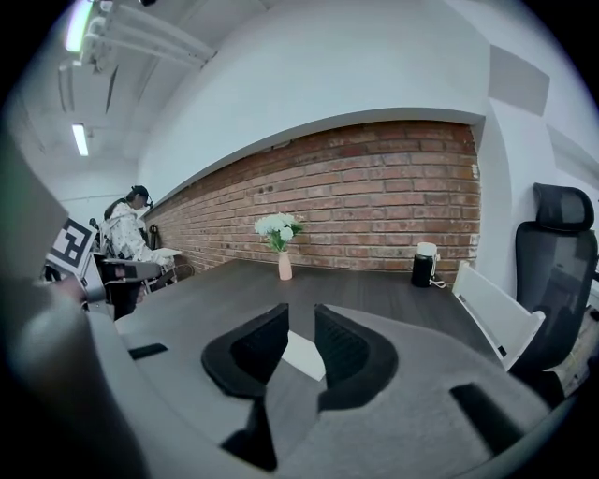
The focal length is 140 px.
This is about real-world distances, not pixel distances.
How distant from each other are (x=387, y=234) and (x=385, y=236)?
0.01 meters

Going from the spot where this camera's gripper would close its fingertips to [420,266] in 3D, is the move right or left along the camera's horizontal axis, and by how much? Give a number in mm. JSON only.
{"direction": "right", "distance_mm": 427}

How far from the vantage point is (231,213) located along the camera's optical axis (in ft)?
3.08

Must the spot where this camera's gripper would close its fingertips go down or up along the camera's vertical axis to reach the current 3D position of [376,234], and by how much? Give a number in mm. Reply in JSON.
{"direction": "up", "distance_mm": 59}

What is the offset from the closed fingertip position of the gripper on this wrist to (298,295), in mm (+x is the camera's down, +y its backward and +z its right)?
(160, -379, -2)

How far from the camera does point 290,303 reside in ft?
1.44

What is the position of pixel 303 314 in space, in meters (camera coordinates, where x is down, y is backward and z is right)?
(0.230, -0.381, 0.009)

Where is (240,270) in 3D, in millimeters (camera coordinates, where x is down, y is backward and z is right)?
(198, -749, -340)

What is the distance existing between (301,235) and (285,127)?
1.703 feet

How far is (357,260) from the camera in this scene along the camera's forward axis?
2.107 ft

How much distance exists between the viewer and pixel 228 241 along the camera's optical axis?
1.00 meters

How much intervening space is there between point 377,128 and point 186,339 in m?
1.02

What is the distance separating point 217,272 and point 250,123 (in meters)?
0.83

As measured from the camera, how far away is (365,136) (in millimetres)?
525

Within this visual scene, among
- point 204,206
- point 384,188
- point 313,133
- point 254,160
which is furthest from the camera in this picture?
point 204,206

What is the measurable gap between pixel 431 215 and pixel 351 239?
0.37 meters

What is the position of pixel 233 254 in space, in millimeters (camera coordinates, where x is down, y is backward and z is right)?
(137, -1002, -503)

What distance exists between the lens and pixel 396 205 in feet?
1.74

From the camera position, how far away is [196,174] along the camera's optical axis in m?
0.88

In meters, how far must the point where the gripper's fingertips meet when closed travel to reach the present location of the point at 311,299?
0.38

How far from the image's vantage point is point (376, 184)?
0.55 meters

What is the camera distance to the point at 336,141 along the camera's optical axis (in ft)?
1.91

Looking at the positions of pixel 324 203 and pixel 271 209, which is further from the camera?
pixel 271 209

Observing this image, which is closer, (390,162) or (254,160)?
(390,162)

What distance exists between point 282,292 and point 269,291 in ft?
0.18

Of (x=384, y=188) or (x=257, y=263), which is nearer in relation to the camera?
(x=384, y=188)

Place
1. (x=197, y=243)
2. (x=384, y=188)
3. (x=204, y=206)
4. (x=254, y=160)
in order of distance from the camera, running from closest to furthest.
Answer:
(x=384, y=188) → (x=254, y=160) → (x=204, y=206) → (x=197, y=243)
